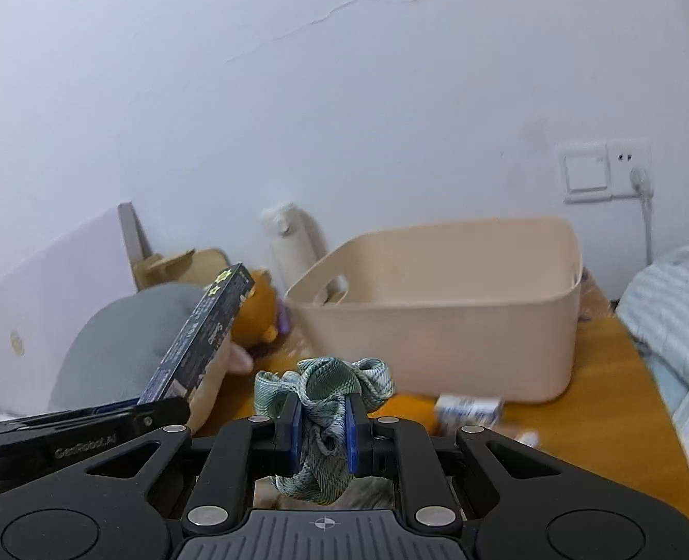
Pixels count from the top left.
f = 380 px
the small carton at pixel x=468, y=409 depth value (inches): 10.2
depth to the green scrunchie at pixel x=326, y=390 (inches): 5.0
range to the beige bin at pixel x=435, y=324 (inches): 12.1
distance from camera to the surface at x=647, y=250 (inches): 20.3
